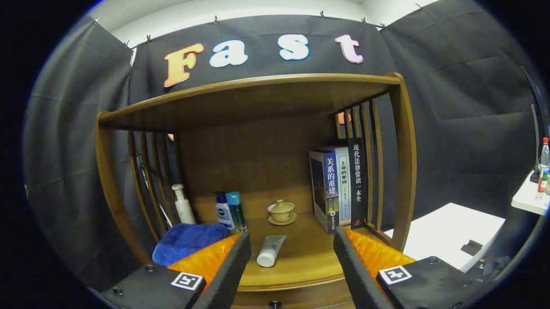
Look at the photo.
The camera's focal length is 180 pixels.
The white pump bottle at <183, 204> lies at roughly 47.3 cm from the camera.
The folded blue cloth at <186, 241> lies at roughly 35.1 cm from the camera.
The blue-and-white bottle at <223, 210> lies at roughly 50.3 cm from the camera.
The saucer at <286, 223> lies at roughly 50.1 cm from the camera.
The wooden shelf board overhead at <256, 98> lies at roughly 30.6 cm from the camera.
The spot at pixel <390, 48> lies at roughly 92.4 cm from the camera.
